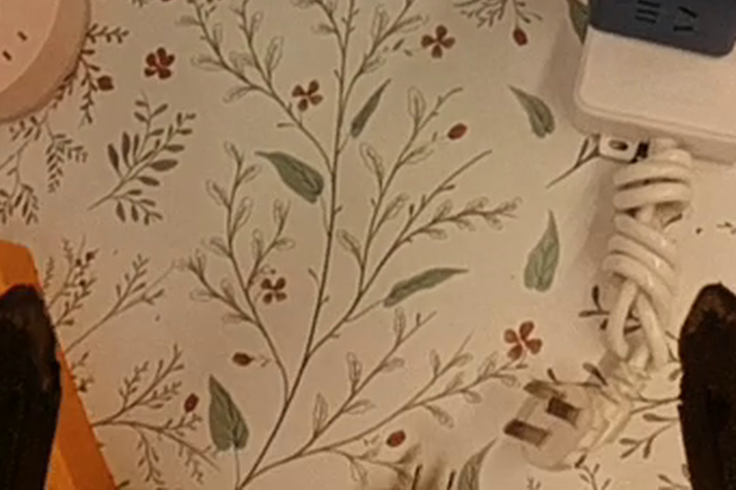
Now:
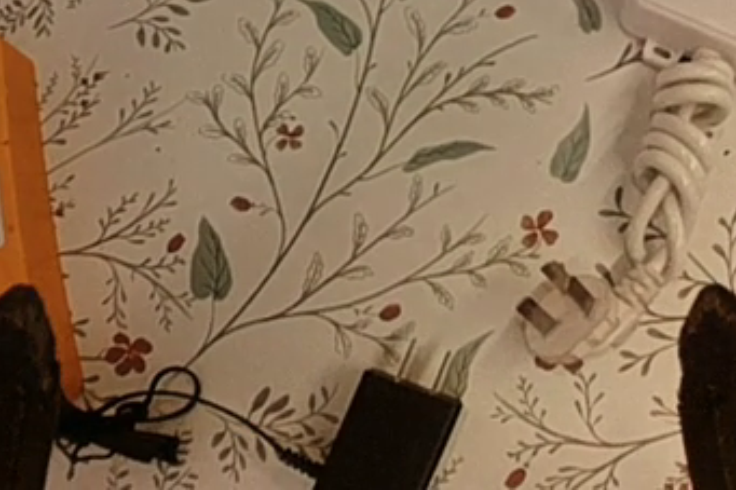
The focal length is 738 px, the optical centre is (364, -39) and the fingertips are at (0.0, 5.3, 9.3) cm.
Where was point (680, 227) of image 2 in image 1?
[656, 322]
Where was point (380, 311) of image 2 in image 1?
[387, 439]
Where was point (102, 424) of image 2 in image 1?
out of view
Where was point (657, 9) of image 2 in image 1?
[601, 114]
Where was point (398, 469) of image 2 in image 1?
out of view
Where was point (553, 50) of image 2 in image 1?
[510, 162]
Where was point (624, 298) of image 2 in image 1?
[611, 399]
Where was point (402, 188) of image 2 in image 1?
[386, 323]
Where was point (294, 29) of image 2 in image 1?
[259, 183]
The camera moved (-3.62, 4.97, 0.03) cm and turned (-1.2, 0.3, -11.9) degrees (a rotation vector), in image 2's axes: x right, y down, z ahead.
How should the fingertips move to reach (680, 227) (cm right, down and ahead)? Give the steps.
Same point in image 1: (656, 322)
Lens distortion: too large to triangulate
Depth ~ 22.9 cm
Right of the camera ~ 11.0 cm
Down from the camera ~ 9.3 cm
From the fingertips = (right, down, depth) - fingertips = (11.0, 9.3, 22.9) - (0.0, 5.3, 9.3) = (11.0, 4.0, 13.6) cm
Would closing now pinch that exact spot? no
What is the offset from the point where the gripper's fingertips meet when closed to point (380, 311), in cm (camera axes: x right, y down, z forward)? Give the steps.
Same point in image 1: (387, 439)
Lens distortion: too large to triangulate
Depth ~ 24.8 cm
Right of the camera ~ 0.6 cm
Down from the camera ~ 12.8 cm
From the fingertips = (right, down, depth) - fingertips = (0.6, 12.8, 24.8) - (0.0, 5.3, 9.3) = (0.6, 7.5, 15.5) cm
Would closing now pinch that exact spot? no
